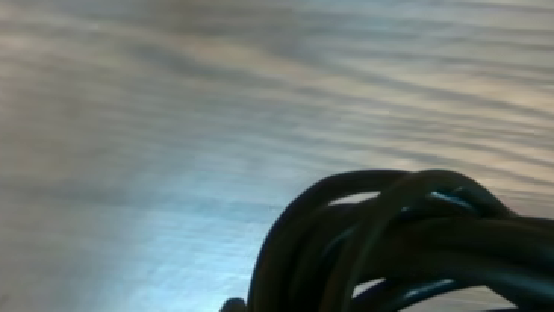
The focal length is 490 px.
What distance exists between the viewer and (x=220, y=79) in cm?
20.6

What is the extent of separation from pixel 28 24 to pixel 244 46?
0.085 meters

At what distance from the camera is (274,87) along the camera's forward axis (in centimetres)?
20.8

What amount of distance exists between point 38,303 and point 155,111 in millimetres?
118

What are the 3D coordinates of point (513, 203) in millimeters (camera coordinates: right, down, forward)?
(115, 23, 234)

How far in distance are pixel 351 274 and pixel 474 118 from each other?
0.521 ft

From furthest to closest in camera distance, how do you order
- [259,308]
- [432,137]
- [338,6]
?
[432,137] → [338,6] → [259,308]

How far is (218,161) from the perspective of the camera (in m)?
0.220

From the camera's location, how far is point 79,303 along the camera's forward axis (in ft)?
0.807

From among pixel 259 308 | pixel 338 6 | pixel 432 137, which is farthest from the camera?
pixel 432 137

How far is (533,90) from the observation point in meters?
0.212

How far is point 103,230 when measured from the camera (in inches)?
9.10

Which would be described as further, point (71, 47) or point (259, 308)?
point (71, 47)

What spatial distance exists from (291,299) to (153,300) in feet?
0.588

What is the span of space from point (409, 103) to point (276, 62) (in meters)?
0.061

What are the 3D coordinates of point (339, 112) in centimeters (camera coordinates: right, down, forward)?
(2.7, -1.9, 21.3)

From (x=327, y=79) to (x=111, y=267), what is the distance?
0.136 meters

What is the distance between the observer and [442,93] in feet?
0.693

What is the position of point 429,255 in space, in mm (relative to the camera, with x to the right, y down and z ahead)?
(27, 18, 87)

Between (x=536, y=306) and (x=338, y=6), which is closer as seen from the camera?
(x=536, y=306)

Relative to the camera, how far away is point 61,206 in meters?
0.226

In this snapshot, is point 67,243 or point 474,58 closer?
point 474,58

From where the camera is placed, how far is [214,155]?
0.716 feet
